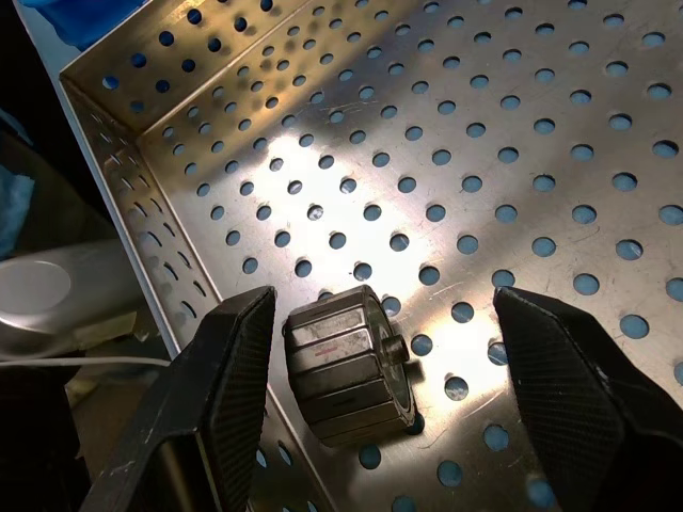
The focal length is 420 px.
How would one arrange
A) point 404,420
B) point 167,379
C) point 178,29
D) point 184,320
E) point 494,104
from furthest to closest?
point 178,29
point 494,104
point 184,320
point 404,420
point 167,379

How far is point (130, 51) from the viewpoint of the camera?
6.72 inches

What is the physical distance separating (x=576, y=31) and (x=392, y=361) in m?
0.133

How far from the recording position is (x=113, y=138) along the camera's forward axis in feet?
0.572

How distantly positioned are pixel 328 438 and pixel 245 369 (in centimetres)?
3.2

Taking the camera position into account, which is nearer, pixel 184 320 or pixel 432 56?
pixel 184 320

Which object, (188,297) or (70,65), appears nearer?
(188,297)

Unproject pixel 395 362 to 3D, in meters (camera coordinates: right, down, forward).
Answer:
(0.015, 0.026, 0.106)

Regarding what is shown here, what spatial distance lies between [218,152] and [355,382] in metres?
0.124

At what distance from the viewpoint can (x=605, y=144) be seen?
127mm

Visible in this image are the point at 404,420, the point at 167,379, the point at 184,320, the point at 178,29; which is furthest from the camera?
the point at 178,29

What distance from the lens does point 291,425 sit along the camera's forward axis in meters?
0.125

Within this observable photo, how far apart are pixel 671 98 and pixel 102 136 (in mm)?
199

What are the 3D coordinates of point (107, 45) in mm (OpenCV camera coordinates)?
(-90, -85, 165)

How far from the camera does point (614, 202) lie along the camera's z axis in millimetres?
120

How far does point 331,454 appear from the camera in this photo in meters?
0.117

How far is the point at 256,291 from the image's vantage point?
104 millimetres

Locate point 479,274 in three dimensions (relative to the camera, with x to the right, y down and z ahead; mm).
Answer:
(43, 5, 125)

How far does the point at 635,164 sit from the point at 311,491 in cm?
13.1

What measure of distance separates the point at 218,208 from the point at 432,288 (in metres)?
0.089

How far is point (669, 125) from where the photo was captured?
0.404ft

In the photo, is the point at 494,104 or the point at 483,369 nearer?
the point at 483,369

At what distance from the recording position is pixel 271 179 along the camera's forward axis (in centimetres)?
16.3
